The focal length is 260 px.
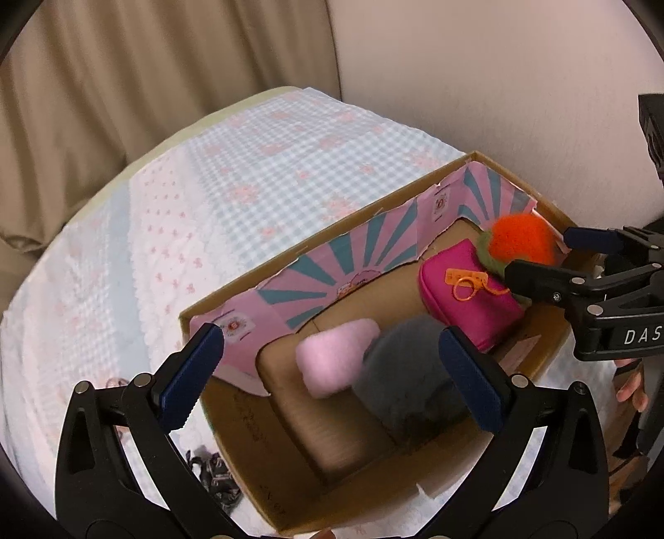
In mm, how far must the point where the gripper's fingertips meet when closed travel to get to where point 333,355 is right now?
77

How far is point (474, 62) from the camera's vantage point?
35.3 centimetres

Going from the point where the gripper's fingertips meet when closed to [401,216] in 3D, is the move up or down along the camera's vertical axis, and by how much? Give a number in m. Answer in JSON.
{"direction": "up", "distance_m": 0.067}

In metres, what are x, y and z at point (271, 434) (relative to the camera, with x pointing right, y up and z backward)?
(-0.048, -0.142, -0.162)

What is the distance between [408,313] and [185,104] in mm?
828

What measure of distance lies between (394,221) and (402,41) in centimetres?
56.8

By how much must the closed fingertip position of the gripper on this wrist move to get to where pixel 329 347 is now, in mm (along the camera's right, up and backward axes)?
(-2, -40, -66)

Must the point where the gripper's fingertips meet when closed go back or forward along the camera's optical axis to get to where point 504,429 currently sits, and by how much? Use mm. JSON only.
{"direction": "back", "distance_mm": 87}

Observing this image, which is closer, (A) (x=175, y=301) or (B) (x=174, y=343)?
(B) (x=174, y=343)

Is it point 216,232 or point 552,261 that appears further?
point 216,232

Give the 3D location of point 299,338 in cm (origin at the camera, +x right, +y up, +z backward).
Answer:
(-3.2, -8.3, -24.1)

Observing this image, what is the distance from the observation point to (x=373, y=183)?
0.355m

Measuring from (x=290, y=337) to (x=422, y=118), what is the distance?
0.625 m

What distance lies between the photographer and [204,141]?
510 mm

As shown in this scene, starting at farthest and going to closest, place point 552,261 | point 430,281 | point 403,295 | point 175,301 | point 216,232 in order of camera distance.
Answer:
1. point 216,232
2. point 175,301
3. point 403,295
4. point 430,281
5. point 552,261

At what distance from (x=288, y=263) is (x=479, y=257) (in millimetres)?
165

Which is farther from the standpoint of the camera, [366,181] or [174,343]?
[366,181]

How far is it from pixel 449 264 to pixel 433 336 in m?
0.090

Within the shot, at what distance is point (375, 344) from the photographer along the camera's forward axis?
16.0 centimetres

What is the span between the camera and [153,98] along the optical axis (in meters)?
0.524

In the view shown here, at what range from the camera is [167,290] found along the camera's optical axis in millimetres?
300

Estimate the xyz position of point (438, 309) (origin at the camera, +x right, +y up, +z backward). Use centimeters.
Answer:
(9.4, -4.9, -21.0)

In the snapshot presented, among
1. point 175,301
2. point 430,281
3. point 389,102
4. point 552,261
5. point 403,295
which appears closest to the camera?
point 552,261

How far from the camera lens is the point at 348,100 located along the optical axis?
0.777 metres

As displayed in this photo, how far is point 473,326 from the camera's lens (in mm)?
182

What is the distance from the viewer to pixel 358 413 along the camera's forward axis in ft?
0.634

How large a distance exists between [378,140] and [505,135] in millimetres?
294
